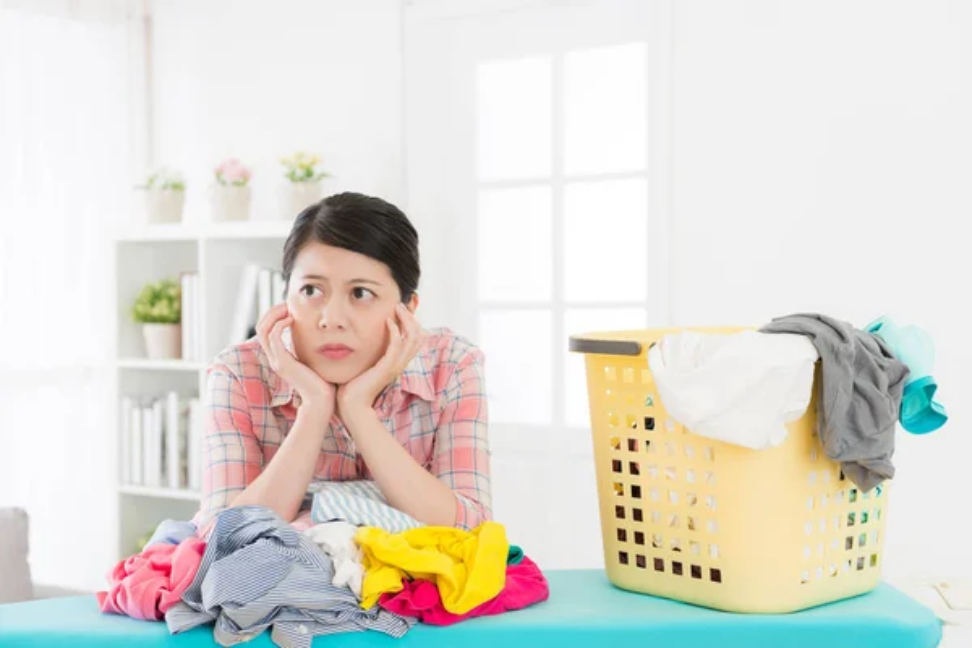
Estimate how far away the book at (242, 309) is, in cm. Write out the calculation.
Endpoints: (253, 264), (238, 343)
Physical span ≈ 24.9 cm
Span in the image = √((253 − 238)² + (343 − 264)²) = 80 px
Focal length ≈ 1090 px
Depth = focal length × physical span ÷ span in the image = 1090 × 24.9 ÷ 80 = 339.3 cm
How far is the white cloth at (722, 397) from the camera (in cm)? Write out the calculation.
Endpoints: (647, 359), (817, 359)
Physical span ≈ 18.0 cm
Span in the image = 817 − 647 = 170 px
Depth = focal length × physical span ÷ span in the image = 1090 × 18.0 ÷ 170 = 115.4 cm
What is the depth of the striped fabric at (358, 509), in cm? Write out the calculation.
Endpoints: (310, 512), (422, 524)
Physical span ≈ 13.9 cm
Span in the image = √((422 − 310)² + (524 − 512)²) = 113 px
Depth = focal length × physical span ÷ span in the image = 1090 × 13.9 ÷ 113 = 134.1 cm
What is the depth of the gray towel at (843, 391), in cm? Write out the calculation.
Endpoints: (789, 314), (878, 486)
Physical span ≈ 21.2 cm
Span in the image = √((878 − 789)² + (486 − 314)²) = 194 px
Depth = focal length × physical span ÷ span in the image = 1090 × 21.2 ÷ 194 = 119.1 cm
